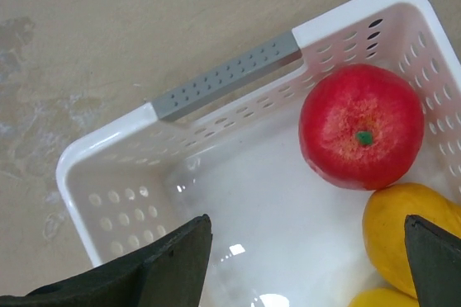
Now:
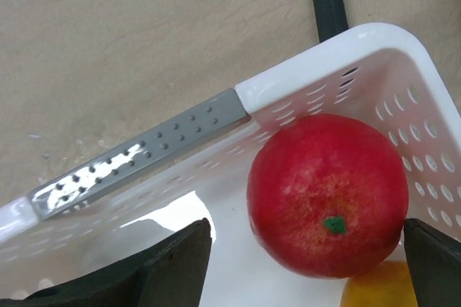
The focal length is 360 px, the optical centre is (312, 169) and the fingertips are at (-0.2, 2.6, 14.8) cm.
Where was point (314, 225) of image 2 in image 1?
[349, 137]
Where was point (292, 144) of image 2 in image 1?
[336, 80]
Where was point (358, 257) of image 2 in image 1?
[381, 164]
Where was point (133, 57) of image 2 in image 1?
[211, 25]
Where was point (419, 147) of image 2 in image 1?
[430, 87]
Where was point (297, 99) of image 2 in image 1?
[336, 44]
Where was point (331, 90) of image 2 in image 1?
[362, 41]
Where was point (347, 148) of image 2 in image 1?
[377, 83]
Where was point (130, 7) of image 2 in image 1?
out of view
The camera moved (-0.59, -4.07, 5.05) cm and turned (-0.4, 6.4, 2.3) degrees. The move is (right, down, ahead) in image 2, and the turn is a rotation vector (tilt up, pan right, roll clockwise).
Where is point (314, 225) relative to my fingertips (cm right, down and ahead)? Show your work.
In image 1: (349, 137)
Lens distortion: small
Corrected for the turn = (349, 137) rotated by (0.4, -6.4, -2.3) degrees = (307, 134)
Parallax in y = 134 − 225 = -91 px
Pixels from centre = 134 − 169 = -35 px
Depth = (focal length × move down − pixels from centre × move ahead) ÷ parallax = (360 × (-4.07) − (-35) × 5.05) ÷ (-91) = (-1465.2 − (-176.75)) ÷ (-91) = -1288.45 ÷ (-91) = 14.2 cm
Right of the camera = (x − centre x) × depth ÷ focal length = (314 − 312) × 14.2 ÷ 360 = 0.1 cm
Down from the camera = (y − centre y) × depth ÷ focal length = (225 − 169) × 14.2 ÷ 360 = 2.2 cm
From the fingertips = (right, down, depth) − fingertips = (0.1, 2.2, 14.2) − (-0.2, 2.6, 14.8) = (0.3, -0.4, -0.6) cm
Between the fingers? yes
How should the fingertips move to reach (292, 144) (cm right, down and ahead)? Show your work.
In image 1: (336, 80)
Lens distortion: small
Corrected for the turn = (336, 80) rotated by (0.4, -6.4, -2.3) degrees = (292, 77)
Parallax in y = 77 − 144 = -67 px
Pixels from centre = 77 − 169 = -92 px
Depth = (focal length × move down − pixels from centre × move ahead) ÷ parallax = (360 × (-4.07) − (-92) × 5.05) ÷ (-67) = (-1465.2 − (-464.6)) ÷ (-67) = -1000.6 ÷ (-67) = 14.9 cm
Right of the camera = (x − centre x) × depth ÷ focal length = (292 − 312) × 14.9 ÷ 360 = -0.8 cm
Down from the camera = (y − centre y) × depth ÷ focal length = (144 − 169) × 14.9 ÷ 360 = -1.0 cm
From the fingertips = (right, down, depth) − fingertips = (-0.8, -1.0, 14.9) − (-0.2, 2.6, 14.8) = (-0.6, -3.6, 0.1) cm
Between the fingers? no
